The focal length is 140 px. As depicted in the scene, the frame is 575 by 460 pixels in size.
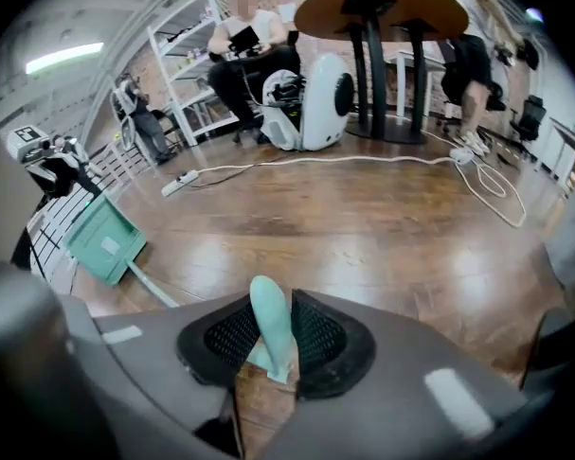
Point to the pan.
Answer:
(102, 239)

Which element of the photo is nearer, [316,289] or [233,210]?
[316,289]

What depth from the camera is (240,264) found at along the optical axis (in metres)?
0.271

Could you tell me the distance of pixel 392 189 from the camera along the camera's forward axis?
0.328 m

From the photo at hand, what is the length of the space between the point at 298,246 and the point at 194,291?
0.229m

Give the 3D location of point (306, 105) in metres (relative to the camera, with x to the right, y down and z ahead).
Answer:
(0.073, -0.442, 0.401)

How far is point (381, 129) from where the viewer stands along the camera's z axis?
0.569 metres

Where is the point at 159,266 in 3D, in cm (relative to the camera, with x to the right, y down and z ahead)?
(-34.3, 10.5, 30.0)

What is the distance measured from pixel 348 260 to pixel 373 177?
0.968ft

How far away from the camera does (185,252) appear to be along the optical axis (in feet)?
1.040

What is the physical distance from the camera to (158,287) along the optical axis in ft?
0.846

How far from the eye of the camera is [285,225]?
0.317 meters

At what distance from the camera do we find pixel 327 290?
0.698ft

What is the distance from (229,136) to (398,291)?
180.2cm

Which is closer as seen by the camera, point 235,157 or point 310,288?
point 310,288

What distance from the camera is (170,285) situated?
259 millimetres

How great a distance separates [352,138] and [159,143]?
2.233 metres

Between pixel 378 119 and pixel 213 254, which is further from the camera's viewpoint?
pixel 378 119
